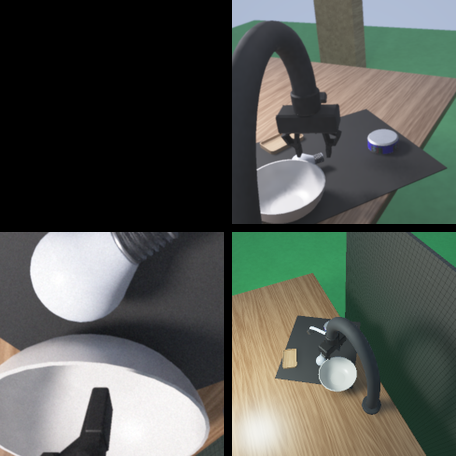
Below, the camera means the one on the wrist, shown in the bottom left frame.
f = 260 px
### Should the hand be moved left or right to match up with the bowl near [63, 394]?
left

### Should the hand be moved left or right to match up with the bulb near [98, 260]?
left

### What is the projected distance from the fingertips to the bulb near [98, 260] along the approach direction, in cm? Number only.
4.1

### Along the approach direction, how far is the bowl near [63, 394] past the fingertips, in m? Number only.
0.075

